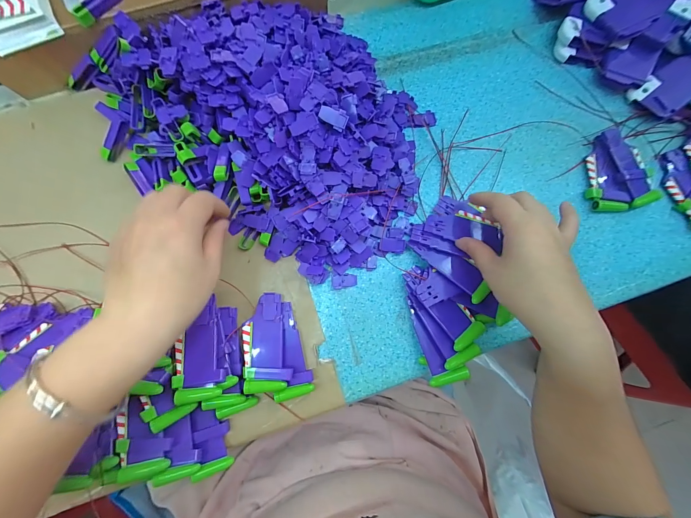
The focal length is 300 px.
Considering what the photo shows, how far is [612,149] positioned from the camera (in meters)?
0.32

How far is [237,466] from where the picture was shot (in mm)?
382

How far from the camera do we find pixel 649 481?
0.24 m

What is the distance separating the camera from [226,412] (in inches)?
11.00

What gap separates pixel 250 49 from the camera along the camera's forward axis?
0.886ft

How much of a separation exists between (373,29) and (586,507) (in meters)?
0.53

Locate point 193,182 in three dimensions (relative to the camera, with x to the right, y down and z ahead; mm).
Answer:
(-147, -74, 286)

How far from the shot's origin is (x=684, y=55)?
316 millimetres

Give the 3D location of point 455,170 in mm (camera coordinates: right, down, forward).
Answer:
(120, -98, 324)

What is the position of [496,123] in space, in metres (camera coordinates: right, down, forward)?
(0.170, -0.153, 0.334)

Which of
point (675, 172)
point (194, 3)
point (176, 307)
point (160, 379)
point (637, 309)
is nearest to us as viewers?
point (176, 307)

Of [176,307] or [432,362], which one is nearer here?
[176,307]

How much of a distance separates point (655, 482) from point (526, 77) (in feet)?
1.34

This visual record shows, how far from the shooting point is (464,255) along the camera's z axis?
0.29 m

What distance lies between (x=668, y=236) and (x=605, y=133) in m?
0.13

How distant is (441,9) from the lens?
351mm

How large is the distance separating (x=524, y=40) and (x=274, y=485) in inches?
23.30

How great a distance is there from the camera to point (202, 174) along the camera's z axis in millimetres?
289

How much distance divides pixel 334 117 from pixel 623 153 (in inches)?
12.19

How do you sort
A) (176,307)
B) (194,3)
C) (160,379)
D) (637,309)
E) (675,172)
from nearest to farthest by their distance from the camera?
(176,307) < (160,379) < (194,3) < (675,172) < (637,309)

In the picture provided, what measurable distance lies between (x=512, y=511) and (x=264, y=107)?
0.83 meters

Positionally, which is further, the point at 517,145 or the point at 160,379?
the point at 517,145
